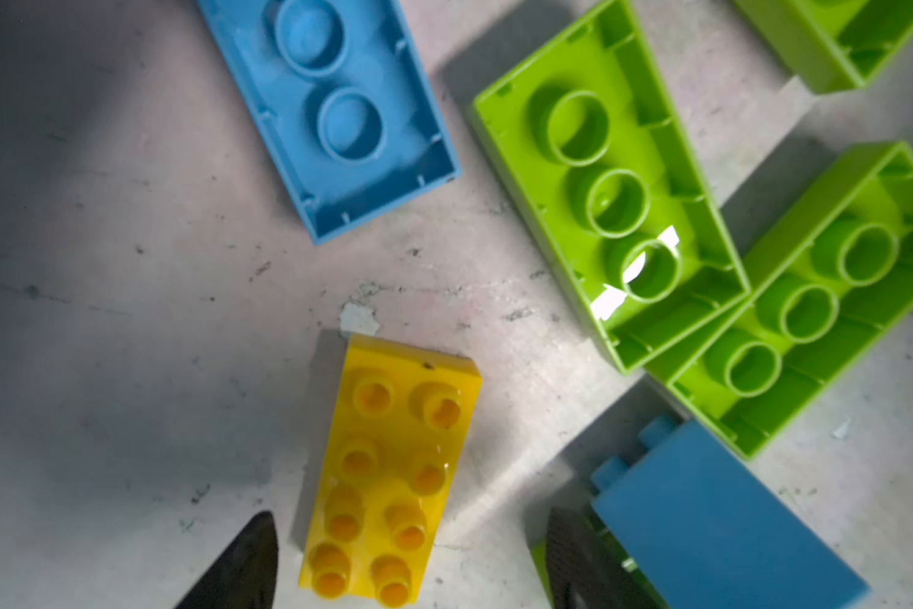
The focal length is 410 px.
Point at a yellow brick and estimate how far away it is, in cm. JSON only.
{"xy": [392, 462], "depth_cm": 9.4}
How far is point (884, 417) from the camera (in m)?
0.113
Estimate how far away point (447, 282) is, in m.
0.097
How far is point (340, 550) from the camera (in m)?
0.099
